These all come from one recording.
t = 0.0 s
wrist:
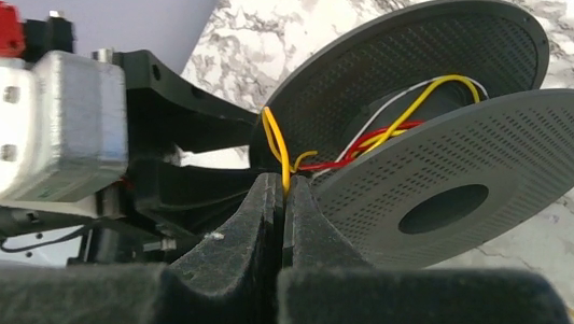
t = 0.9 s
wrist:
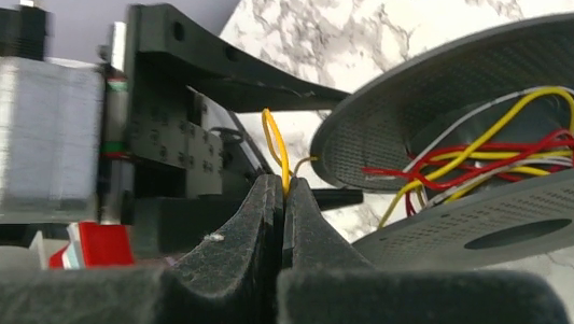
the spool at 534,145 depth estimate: 8.7 inches
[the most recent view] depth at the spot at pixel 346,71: 19.2 inches
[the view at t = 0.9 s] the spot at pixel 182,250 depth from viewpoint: 6.9 inches
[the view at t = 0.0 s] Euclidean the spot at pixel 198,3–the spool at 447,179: 23.6 inches
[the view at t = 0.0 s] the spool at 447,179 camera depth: 8.9 inches
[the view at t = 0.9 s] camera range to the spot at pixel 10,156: 4.5 inches
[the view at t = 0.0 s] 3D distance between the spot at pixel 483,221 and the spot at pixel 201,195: 6.7 inches
